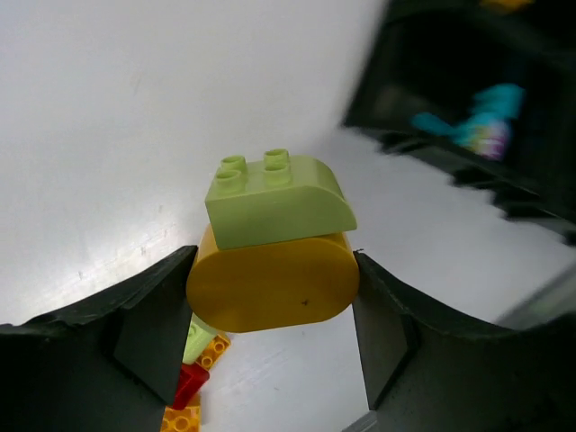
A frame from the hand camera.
* **the black tray near <433, 63> behind the white desk near <108, 136> (depth):** 5 cm
* **front-most of the rounded yellow-orange brick near <273, 281>, the cyan brick near <486, 121>:** the rounded yellow-orange brick
* **the lime green brick near <276, 200> camera range:** 11 cm
* **measured depth of the spot at <110, 215>:** 31 cm
* **the spot at <346, 154> or the spot at <343, 256> nearer camera:** the spot at <343, 256>
